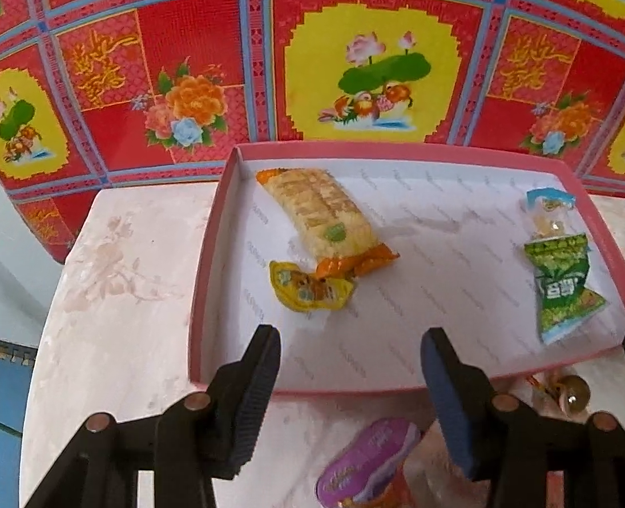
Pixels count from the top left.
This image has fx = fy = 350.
depth from camera for the spot at pixel (x=406, y=200)
Measure in metres.
about 0.251 m
Please estimate how far the purple-lidded cup snack at (x=369, y=476) lies from the orange cracker pack at (x=322, y=220). Measure in metres.
about 0.142 m
please estimate depth for the marble-look table at (x=105, y=310)
Measure in metres.
about 0.196 m
Is the green snack bag at (x=562, y=294) less than 0.1 m out from the lens?
nope
Report the depth value at the spot at pixel (x=527, y=277). Measure in metres.
about 0.209 m
Determine whether the purple-lidded cup snack at (x=369, y=476) is located at a distance greater than 0.056 m from the camera.
yep
Kindly provide the distance between the marble-look table at (x=105, y=310) and the yellow jelly cup at (x=308, y=290). Measure in metres.
about 0.134 m
Is the orange cracker pack at (x=322, y=220) farther from the camera than the spot at pixel (x=149, y=456)?
yep
